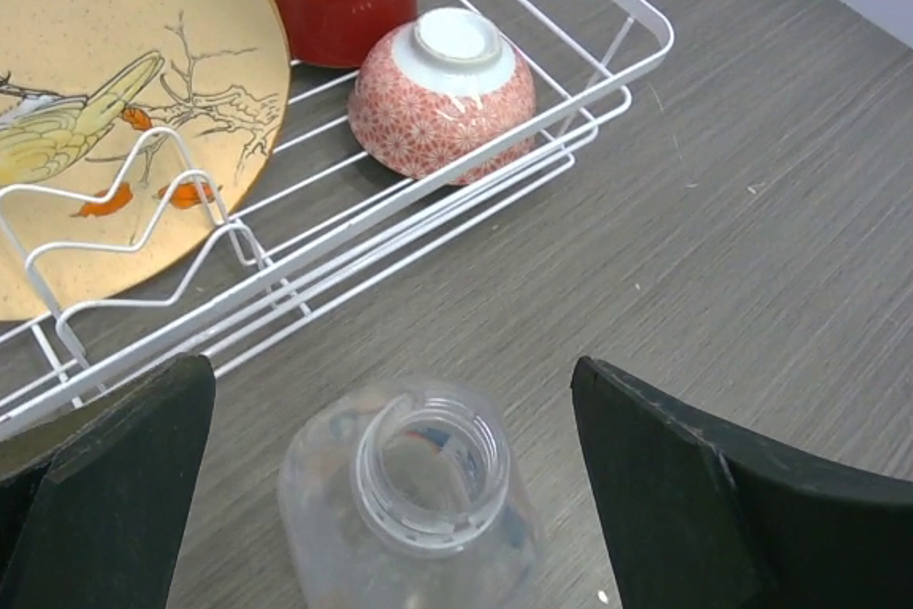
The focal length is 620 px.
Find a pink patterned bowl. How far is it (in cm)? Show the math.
Pixel: (443, 84)
Opposite edges: (353, 134), (513, 46)
Size in the image = √((513 − 353)² + (134 − 46)²) = 183 px
Actual size ≈ 10.3 cm
Distance from the camera = focal length × actual size ÷ size in the image = 620 × 10.3 ÷ 183 = 34.9 cm
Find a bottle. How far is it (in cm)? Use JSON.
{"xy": [414, 532], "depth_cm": 11.4}
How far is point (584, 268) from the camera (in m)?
0.369
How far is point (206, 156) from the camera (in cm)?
31.1
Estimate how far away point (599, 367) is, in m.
0.135
